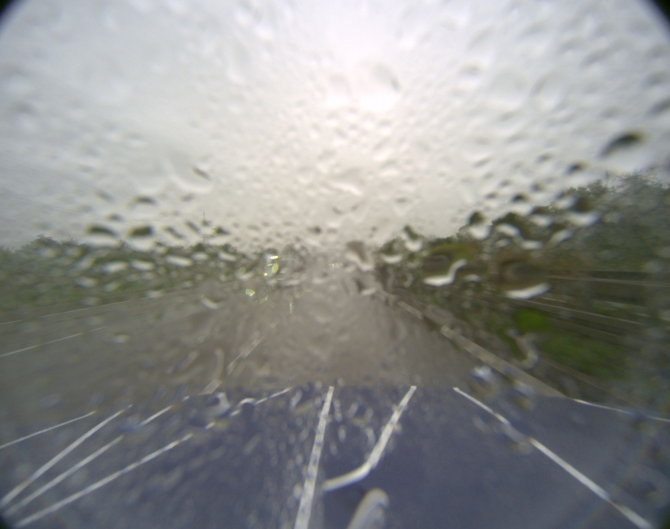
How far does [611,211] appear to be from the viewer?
2553 cm

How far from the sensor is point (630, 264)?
21.8 meters

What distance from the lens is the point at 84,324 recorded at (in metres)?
7.28

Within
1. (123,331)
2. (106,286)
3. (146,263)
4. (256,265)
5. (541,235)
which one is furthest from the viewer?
(256,265)

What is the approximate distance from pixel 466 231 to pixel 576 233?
32825mm

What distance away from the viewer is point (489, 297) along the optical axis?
7438 mm

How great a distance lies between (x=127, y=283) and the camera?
19087mm

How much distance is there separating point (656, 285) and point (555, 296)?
209cm

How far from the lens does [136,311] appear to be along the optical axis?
359 inches

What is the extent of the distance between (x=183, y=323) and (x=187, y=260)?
1212 inches

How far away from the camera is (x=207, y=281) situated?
26066 millimetres

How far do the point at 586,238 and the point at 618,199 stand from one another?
7.27 metres

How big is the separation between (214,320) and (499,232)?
50391mm

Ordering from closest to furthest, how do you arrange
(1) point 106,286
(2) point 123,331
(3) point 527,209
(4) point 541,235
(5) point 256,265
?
(2) point 123,331
(1) point 106,286
(4) point 541,235
(3) point 527,209
(5) point 256,265

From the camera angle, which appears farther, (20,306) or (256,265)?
(256,265)

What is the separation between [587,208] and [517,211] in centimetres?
1294

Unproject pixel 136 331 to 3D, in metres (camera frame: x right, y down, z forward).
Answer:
(-5.27, 1.76, 6.33)

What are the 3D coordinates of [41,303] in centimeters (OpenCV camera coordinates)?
(-1553, 207, 1258)

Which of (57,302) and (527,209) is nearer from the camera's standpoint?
(57,302)

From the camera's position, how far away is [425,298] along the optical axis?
32.5 feet

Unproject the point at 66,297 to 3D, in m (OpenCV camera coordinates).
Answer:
(-16.03, 1.94, 14.21)

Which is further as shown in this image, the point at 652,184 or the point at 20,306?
the point at 652,184

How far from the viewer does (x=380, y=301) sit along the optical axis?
10130mm
